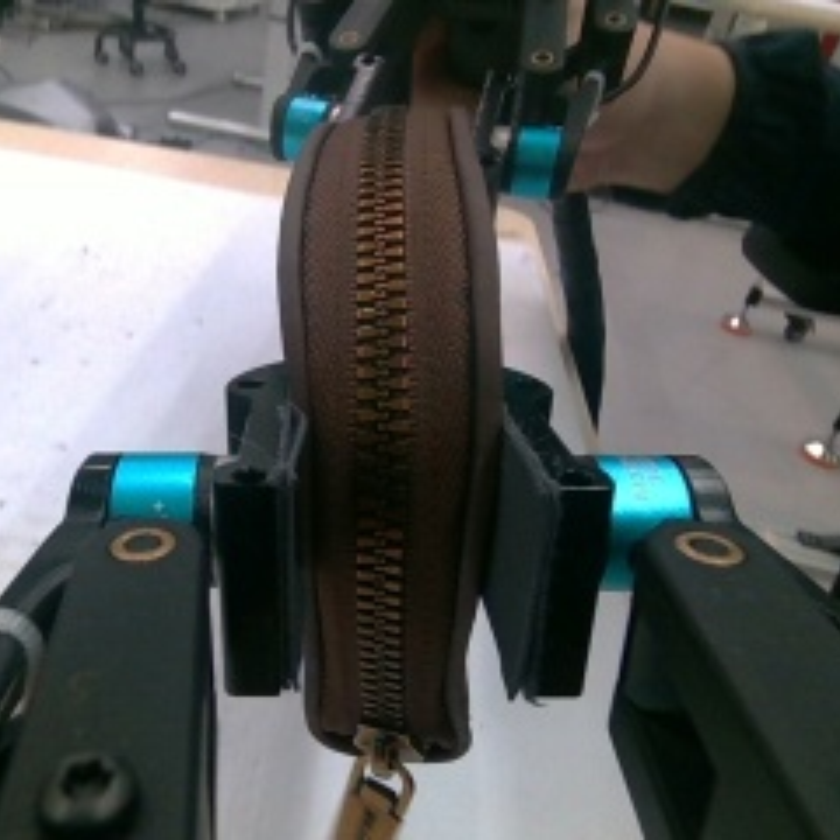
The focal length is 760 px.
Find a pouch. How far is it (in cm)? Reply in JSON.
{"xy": [386, 351], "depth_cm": 8.8}
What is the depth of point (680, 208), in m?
0.32
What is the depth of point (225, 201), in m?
0.47
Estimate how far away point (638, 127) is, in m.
0.28
